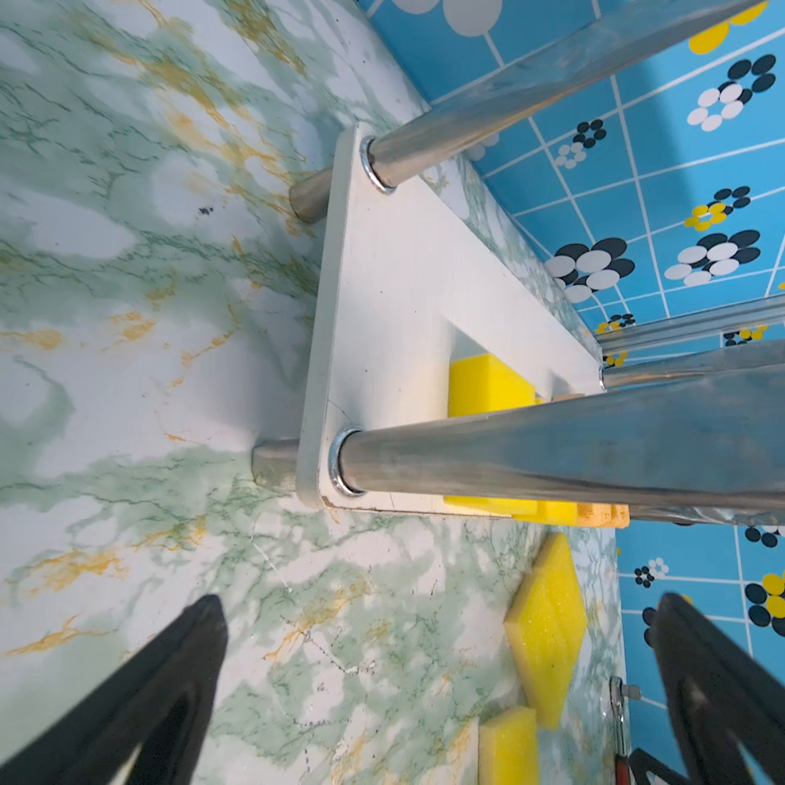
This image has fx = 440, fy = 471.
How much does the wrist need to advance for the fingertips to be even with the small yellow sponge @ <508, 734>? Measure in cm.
13.4 centimetres.
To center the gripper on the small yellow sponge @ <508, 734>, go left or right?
Right.
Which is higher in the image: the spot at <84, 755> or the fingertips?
The fingertips.
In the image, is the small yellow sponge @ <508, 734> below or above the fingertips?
Below.
